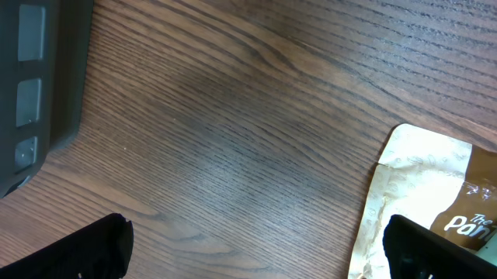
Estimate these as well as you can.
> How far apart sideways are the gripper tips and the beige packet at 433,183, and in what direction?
Best guess: 10.9 centimetres to the right.
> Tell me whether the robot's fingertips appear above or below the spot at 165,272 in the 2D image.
In the 2D image, the robot's fingertips are above the spot at 165,272.
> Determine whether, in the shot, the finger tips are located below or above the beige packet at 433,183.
The finger tips appear below the beige packet at 433,183 in the shot.
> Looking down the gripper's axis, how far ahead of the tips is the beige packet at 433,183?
Approx. 5.1 centimetres.
